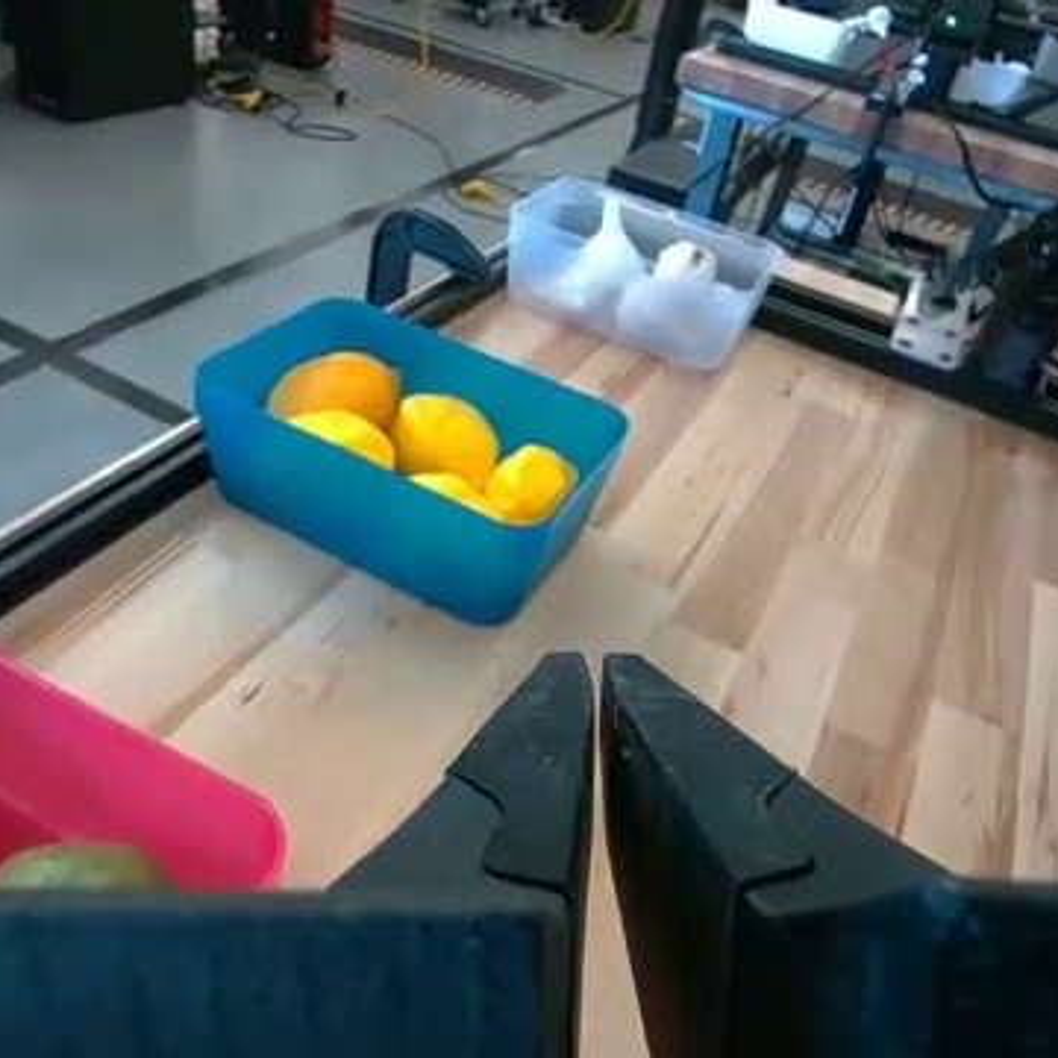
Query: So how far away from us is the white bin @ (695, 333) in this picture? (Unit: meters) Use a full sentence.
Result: Looking through the camera, the white bin @ (695, 333) is about 0.673 m away.
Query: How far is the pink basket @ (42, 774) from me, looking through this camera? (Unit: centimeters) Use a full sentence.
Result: From where the picture was taken, the pink basket @ (42, 774) is about 31.1 cm away.
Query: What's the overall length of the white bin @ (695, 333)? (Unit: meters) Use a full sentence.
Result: The estimated length of the white bin @ (695, 333) is 0.184 m.
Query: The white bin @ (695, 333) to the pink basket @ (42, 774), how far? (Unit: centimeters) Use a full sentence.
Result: The actual distance between the white bin @ (695, 333) and the pink basket @ (42, 774) is close to 51.0 cm.
